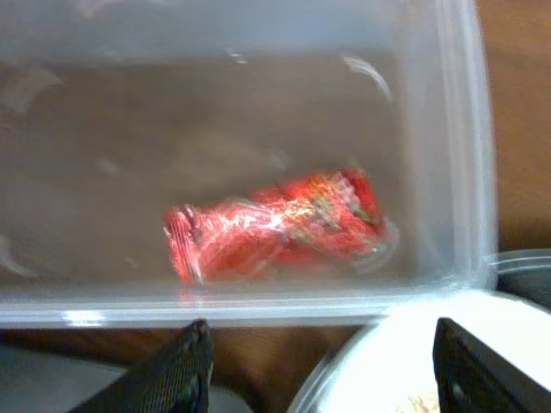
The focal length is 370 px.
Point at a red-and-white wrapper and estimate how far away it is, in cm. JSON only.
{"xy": [273, 224], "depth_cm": 23.7}
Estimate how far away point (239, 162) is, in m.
0.26
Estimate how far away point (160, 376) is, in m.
0.07
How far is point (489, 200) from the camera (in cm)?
24.7
